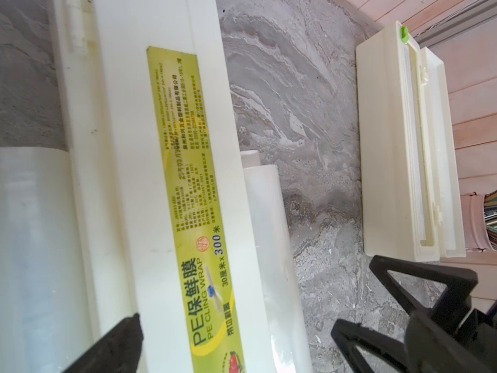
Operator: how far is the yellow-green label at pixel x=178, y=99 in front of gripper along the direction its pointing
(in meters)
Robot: The yellow-green label at pixel x=178, y=99 is 0.090 m ahead.
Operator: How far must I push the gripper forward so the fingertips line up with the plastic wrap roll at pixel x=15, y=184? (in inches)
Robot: About 2.3 in.
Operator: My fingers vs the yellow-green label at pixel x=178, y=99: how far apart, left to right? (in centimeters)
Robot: Roughly 5.2 cm to the left for the yellow-green label at pixel x=178, y=99.
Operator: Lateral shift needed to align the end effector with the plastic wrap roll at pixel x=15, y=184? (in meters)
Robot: 0.131 m to the left or so.
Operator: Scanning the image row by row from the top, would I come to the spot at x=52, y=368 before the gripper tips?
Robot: No.
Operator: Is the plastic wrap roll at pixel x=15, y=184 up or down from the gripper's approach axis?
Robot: To aim directly at the plastic wrap roll at pixel x=15, y=184, the end effector must shift, in its own frame, up.
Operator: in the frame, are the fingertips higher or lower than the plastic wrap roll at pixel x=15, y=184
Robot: The fingertips are lower in the frame.
